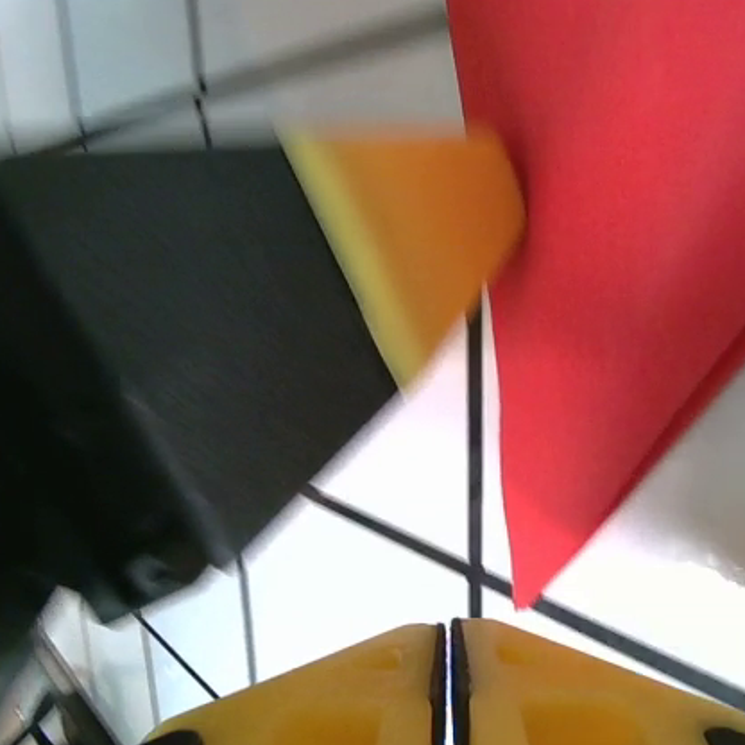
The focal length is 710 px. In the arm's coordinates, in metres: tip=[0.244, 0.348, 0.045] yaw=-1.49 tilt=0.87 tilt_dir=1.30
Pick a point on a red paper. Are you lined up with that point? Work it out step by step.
Red paper: pixel (708, 119)
Going straight down, the gripper lands at: (608, 575)
Offset right in the image ≈ 0.016 m
Offset up in the image ≈ 0.068 m
Image right, in the arm's axes = (cos(yaw), sin(yaw)) = (cos(-1.49), sin(-1.49)) = (0.081, -0.997)
Image up, in the arm's axes = (-sin(yaw), cos(yaw)) = (0.997, 0.081)
Move = offset right · image right + offset up · image up = 0.016 · (0.081, -0.997) + 0.068 · (0.997, 0.081) = (0.069, -0.010) m
Goal = tip + move = (0.244, 0.348) + (0.069, -0.010) = (0.313, 0.338) m
Length of the move = √(0.069² + (-0.010)²) = 0.070 m
Lined up (within 0.02 m)? 0.070 ≥ 0.02, so no
